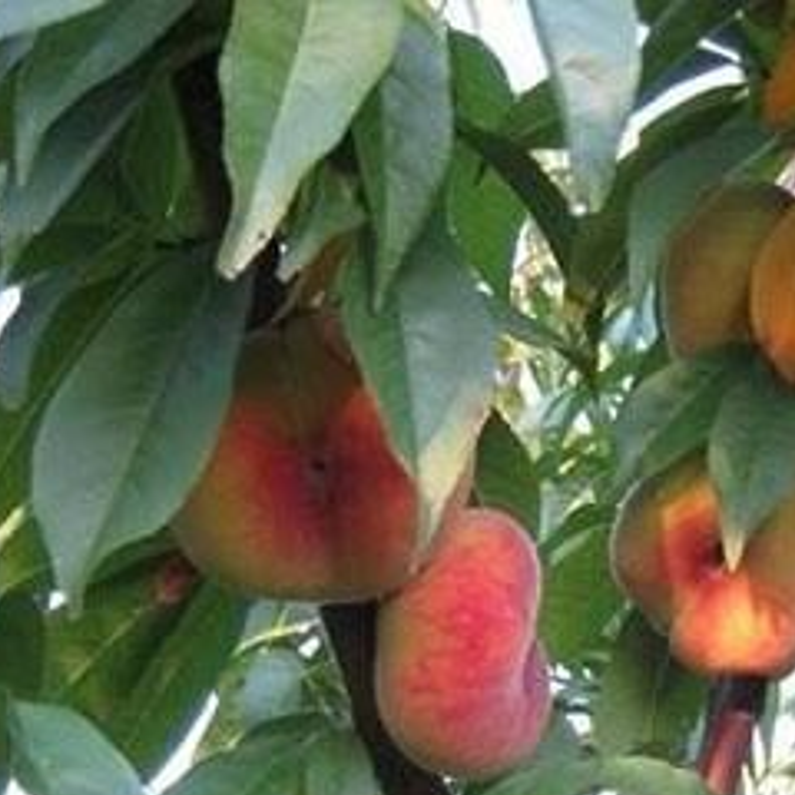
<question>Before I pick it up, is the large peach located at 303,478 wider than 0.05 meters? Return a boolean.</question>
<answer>true</answer>
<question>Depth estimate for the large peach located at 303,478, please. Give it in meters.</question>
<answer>1.25 meters</answer>
